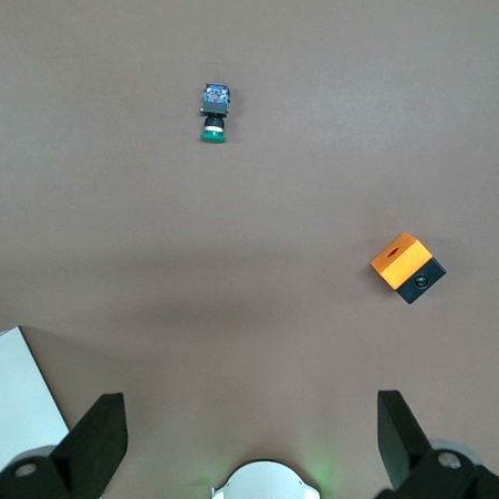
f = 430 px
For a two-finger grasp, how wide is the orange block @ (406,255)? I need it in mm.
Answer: About 72 mm.
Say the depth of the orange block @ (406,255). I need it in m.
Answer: About 0.600 m.
